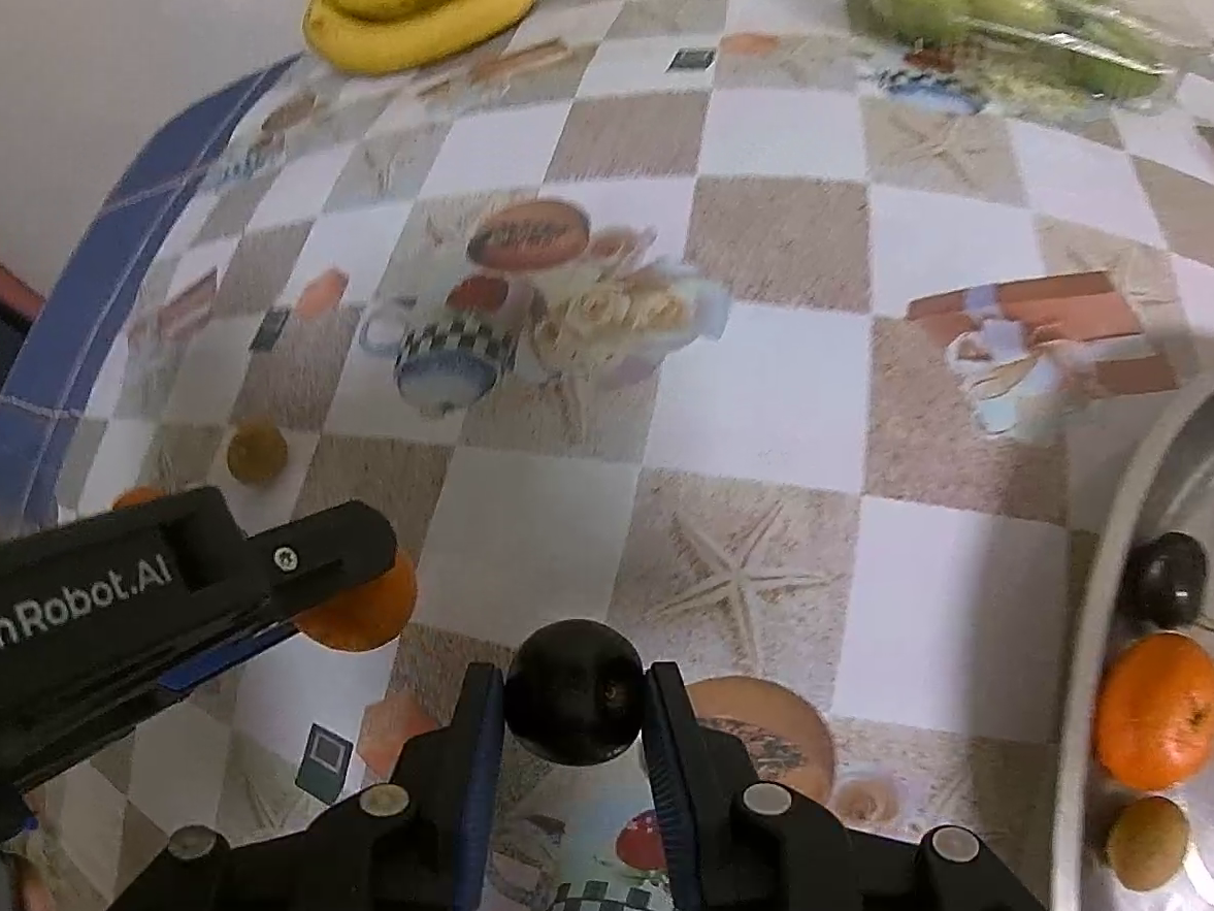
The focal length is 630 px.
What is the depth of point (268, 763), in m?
0.202
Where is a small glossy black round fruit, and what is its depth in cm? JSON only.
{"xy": [577, 683], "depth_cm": 11.5}
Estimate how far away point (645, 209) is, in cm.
22.1
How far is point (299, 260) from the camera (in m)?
0.287
